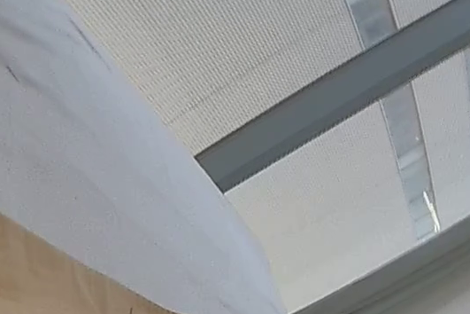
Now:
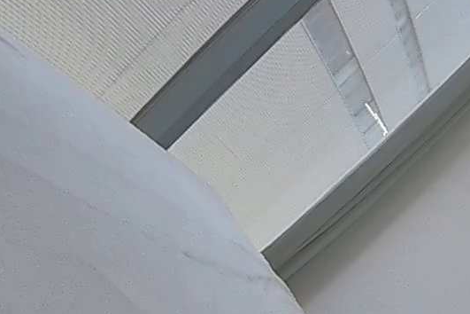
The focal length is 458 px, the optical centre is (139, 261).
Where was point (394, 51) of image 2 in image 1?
[462, 148]
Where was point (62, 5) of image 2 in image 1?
[154, 30]
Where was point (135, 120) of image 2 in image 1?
[199, 156]
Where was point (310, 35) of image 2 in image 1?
[384, 113]
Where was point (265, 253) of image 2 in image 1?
[294, 312]
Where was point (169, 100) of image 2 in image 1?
[236, 146]
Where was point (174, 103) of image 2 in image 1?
[241, 150]
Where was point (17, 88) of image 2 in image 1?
[95, 99]
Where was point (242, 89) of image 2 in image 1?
[309, 152]
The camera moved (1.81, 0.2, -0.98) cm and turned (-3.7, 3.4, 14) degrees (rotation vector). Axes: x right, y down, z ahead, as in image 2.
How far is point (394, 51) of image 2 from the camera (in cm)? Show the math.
Same point in image 1: (462, 148)
Lens distortion: too large to triangulate
Depth by eye ≈ 167.3 cm
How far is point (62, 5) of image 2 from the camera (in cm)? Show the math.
Same point in image 1: (154, 30)
Lens distortion: too large to triangulate
Depth by eye ≈ 113.8 cm
